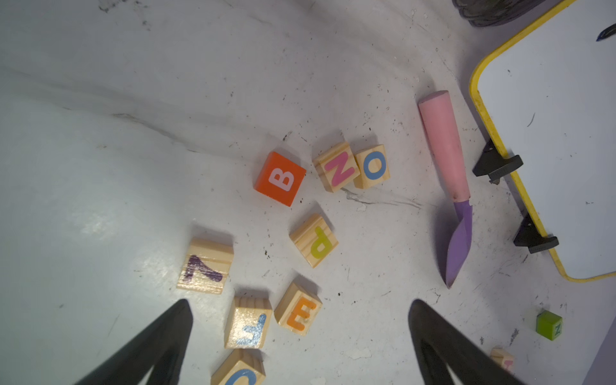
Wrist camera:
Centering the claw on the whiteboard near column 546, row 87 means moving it 23.0 centimeters to the right and 7.7 centimeters up.
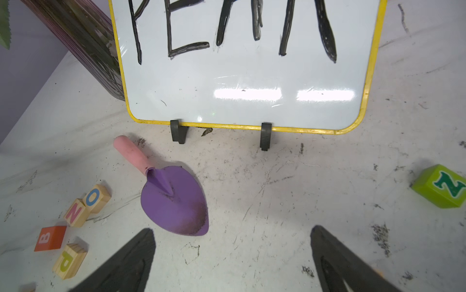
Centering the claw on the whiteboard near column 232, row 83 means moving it 0.1 centimeters to the right and 5.5 centimeters up.
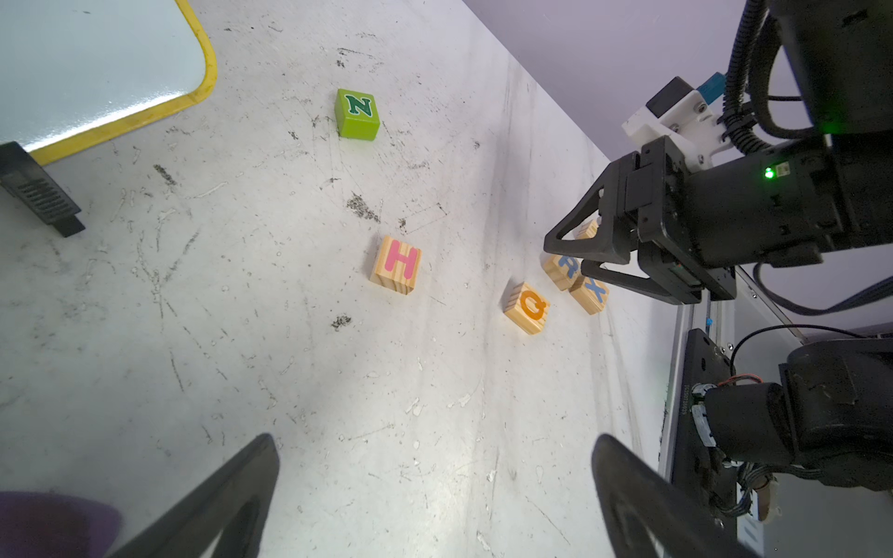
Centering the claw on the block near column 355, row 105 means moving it 6.6 centimeters to the left and 8.8 centimeters up.
